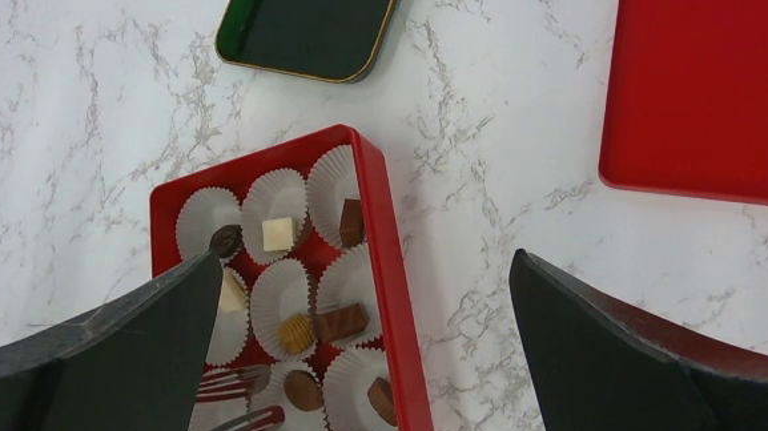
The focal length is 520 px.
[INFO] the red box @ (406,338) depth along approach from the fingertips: 0.081 metres.
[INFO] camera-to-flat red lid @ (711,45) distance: 0.365 metres.
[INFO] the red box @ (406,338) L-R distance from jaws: 0.029 metres right.
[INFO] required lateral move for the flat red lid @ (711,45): Right.
